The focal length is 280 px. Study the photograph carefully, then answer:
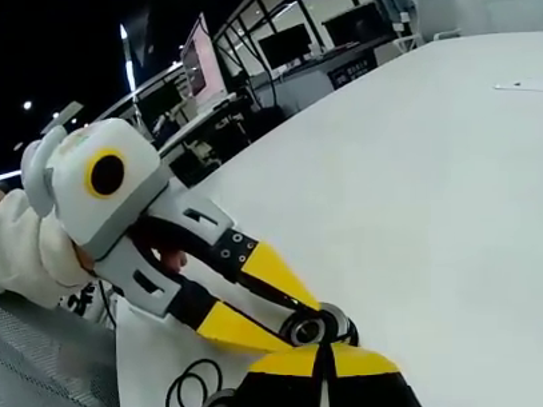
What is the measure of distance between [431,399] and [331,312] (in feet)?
0.224

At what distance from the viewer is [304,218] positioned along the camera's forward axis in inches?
10.36

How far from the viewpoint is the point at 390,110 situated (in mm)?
386

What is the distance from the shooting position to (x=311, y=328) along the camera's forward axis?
135 mm

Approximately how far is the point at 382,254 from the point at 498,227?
8.0 centimetres

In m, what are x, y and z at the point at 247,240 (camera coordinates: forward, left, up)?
(0.157, 0.014, -0.021)

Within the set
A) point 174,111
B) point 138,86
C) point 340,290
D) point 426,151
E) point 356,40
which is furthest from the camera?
point 138,86

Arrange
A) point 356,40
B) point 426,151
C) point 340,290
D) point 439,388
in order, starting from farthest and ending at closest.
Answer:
point 356,40 → point 426,151 → point 340,290 → point 439,388

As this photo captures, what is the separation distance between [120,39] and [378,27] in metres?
3.709

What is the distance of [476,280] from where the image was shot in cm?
11.8

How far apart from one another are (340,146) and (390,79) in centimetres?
32.8

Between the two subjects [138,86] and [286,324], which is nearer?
[286,324]

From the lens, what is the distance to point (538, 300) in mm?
84

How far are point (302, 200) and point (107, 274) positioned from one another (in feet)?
0.677

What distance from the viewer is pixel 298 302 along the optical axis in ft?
0.461

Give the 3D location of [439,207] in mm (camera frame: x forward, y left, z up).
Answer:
(178, -120, -2)

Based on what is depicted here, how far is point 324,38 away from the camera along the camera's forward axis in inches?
140.41

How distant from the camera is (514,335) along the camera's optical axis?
8.2 cm

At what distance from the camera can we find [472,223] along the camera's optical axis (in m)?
0.148

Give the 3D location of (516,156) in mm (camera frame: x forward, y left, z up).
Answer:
(166, -199, 42)

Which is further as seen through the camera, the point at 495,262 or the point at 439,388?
the point at 495,262

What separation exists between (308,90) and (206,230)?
2238 millimetres

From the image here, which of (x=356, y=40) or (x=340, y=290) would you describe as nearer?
(x=340, y=290)
